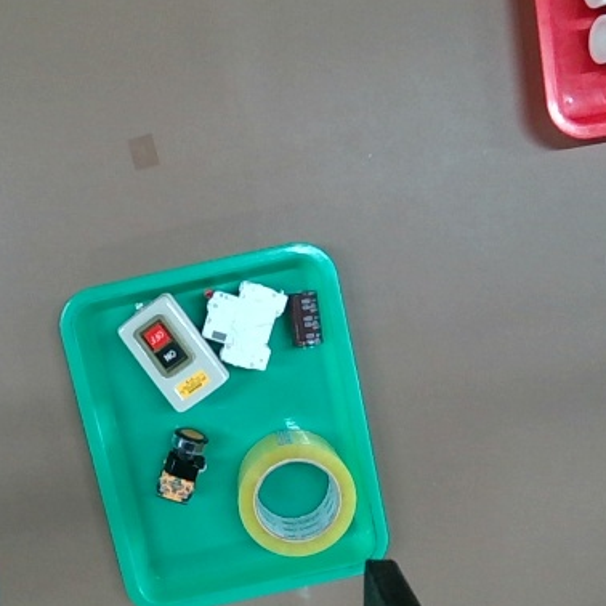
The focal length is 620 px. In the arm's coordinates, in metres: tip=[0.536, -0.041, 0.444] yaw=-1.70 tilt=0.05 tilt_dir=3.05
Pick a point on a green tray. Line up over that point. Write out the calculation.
Green tray: at (106, 427)
Where the gripper would land: (211, 344)
Error right in the image ≈ -0.104 m
Error up in the image ≈ -0.079 m
Image right, in the arm's axes = (cos(yaw), sin(yaw)) = (cos(-1.70), sin(-1.70)) = (-0.129, -0.992)
Image up, in the arm's axes = (-sin(yaw), cos(yaw)) = (0.992, -0.129)
Move = error right × image right + error up × image up = -0.104 × (-0.129, -0.992) + (-0.079) × (0.992, -0.129) = (-0.065, 0.113) m
Goal = tip + move = (0.536, -0.041) + (-0.065, 0.113) = (0.471, 0.072) m
Length of the move = √((-0.065)² + 0.113²) = 0.130 m
Already lined up (within 0.02 m)? 0.130 ≥ 0.02, so no
